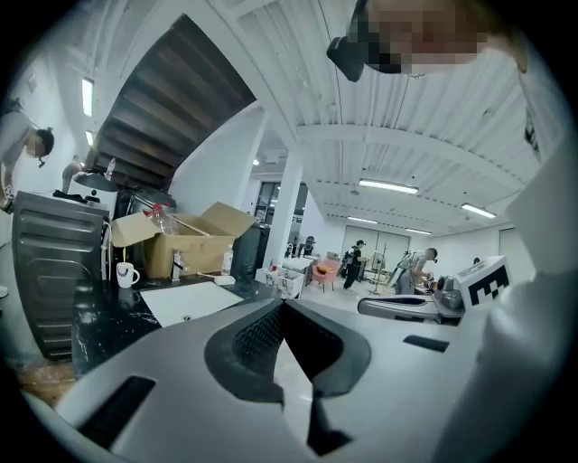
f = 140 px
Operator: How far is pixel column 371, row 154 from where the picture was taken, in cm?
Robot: ~198.3 centimetres
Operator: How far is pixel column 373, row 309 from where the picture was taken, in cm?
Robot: ~14.0 centimetres
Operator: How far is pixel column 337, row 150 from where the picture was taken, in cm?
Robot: ~217.5 centimetres
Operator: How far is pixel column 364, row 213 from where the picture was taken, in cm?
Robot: ~456.4 centimetres
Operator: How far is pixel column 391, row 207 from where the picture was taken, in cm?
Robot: ~383.8 centimetres
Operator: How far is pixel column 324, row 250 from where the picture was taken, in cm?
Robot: ~536.1 centimetres
